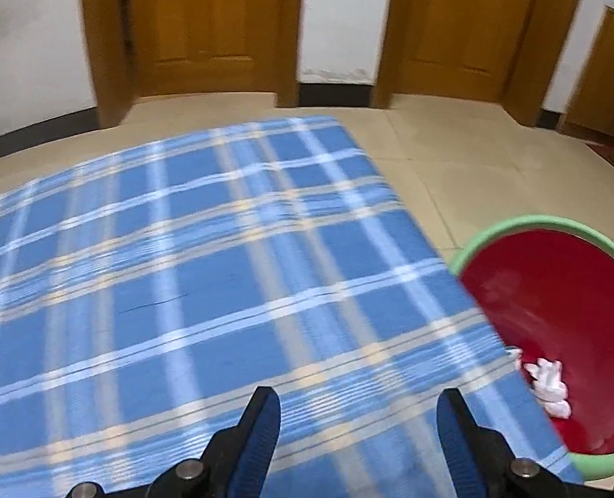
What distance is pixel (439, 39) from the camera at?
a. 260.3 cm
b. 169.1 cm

b

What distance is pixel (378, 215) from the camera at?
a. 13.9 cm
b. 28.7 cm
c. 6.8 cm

b

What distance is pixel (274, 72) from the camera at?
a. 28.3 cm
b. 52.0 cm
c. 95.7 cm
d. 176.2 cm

d

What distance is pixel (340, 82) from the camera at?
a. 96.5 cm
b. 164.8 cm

b

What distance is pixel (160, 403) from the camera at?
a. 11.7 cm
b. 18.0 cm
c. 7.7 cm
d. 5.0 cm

b

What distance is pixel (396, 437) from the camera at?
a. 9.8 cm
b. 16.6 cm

b

